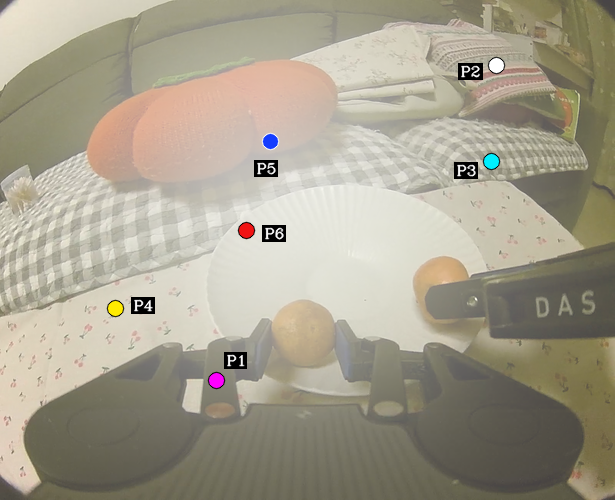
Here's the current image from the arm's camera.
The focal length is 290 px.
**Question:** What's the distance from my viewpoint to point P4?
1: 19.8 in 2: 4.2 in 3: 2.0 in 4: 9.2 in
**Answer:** 4

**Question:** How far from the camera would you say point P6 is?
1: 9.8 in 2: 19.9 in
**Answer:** 1

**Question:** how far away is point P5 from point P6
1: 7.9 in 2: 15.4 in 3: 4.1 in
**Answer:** 3

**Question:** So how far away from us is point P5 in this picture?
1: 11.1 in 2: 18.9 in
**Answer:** 1

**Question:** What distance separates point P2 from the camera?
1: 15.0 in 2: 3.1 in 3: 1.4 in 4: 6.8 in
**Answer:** 1

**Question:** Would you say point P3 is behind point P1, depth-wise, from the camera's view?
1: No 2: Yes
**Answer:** 2

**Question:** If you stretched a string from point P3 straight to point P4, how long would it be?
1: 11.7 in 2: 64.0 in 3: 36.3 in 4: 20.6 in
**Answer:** 4

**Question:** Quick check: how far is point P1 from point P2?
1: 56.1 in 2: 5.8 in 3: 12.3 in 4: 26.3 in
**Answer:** 4

